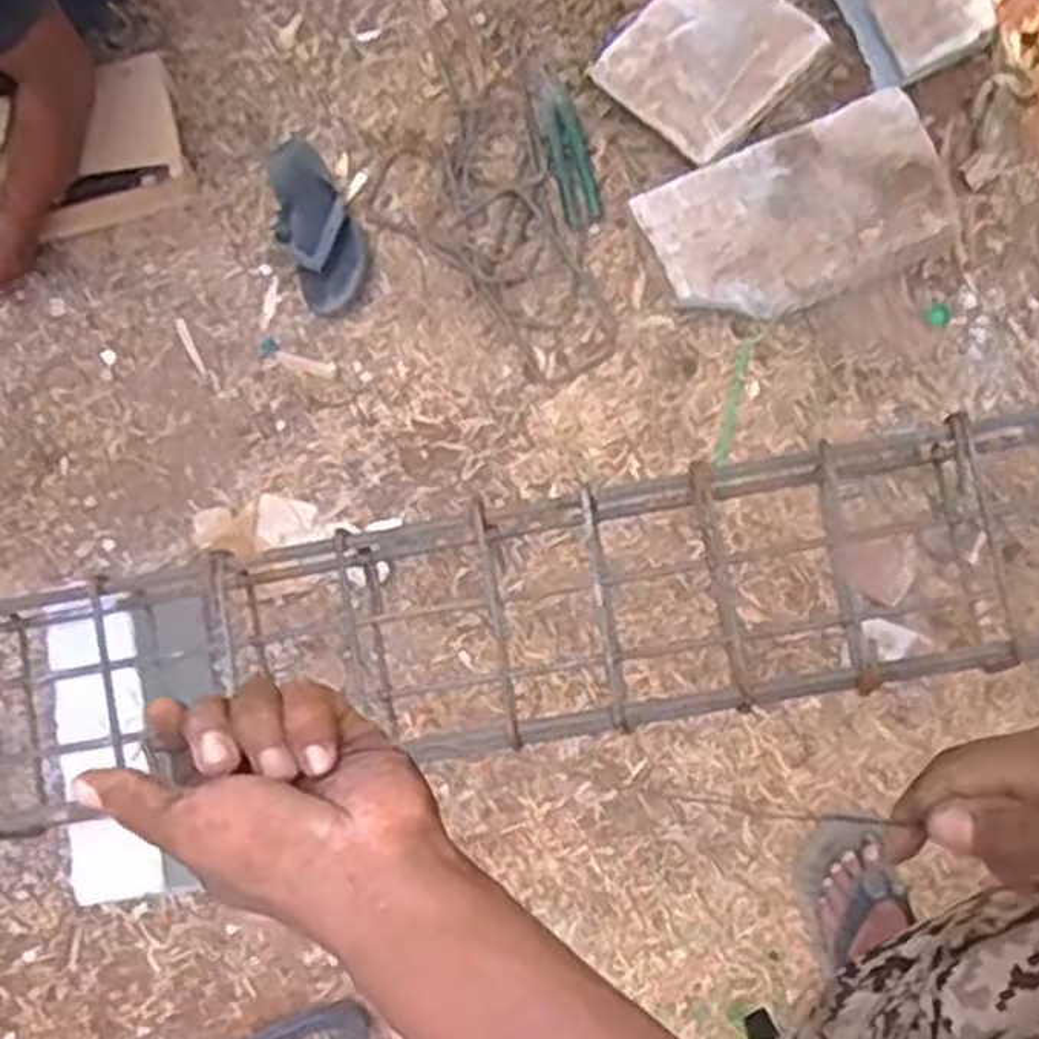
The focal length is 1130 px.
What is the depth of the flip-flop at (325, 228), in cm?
146.6
